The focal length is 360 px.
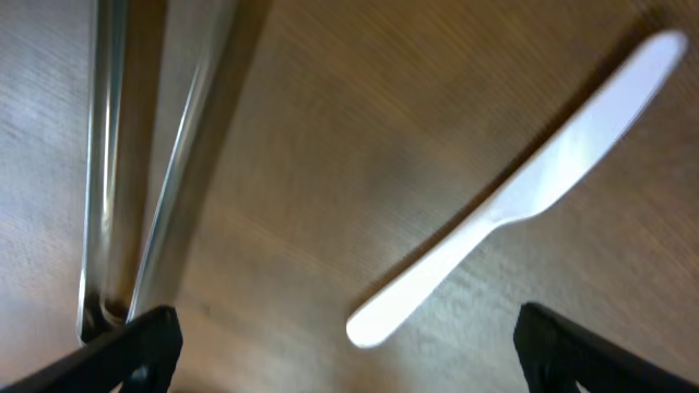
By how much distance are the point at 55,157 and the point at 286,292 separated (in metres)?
0.112

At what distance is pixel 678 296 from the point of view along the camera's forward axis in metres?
0.172

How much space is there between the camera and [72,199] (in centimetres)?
14.9

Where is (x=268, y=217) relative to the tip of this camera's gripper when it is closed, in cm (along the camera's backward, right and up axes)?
(-5.7, -3.4, 2.5)

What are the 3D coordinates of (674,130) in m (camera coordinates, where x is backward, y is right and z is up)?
(-0.129, 0.119, 0.025)

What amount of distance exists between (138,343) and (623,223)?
0.590 ft

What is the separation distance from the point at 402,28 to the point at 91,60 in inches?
4.16

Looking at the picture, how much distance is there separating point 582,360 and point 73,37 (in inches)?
6.63

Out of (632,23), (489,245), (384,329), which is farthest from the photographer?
(384,329)

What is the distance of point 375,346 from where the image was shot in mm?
195

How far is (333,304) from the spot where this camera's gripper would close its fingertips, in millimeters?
86

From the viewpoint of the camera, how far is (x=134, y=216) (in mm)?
153

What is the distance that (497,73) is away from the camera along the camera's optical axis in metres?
0.120

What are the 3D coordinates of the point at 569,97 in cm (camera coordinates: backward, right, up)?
(-12.3, 7.7, 3.5)

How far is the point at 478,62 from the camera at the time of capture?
0.387 ft

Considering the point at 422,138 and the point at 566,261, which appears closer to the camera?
the point at 422,138

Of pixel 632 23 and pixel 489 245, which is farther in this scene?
pixel 489 245

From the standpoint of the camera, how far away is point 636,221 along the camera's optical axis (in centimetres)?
15.0

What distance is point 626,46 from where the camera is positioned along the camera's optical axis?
0.375 ft

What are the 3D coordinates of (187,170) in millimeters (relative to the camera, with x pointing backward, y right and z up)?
(-141, -65, 11)

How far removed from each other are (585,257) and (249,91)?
0.527ft

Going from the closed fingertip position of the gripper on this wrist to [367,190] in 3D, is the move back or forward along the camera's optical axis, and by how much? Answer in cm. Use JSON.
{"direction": "forward", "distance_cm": 4.9}

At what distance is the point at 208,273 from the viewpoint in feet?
0.555

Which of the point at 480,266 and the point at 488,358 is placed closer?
the point at 480,266

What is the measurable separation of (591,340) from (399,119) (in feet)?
0.285

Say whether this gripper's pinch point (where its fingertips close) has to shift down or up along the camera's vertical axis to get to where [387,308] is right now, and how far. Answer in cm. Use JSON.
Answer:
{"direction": "down", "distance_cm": 2.2}

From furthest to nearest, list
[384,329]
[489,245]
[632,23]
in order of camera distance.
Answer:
[384,329]
[489,245]
[632,23]
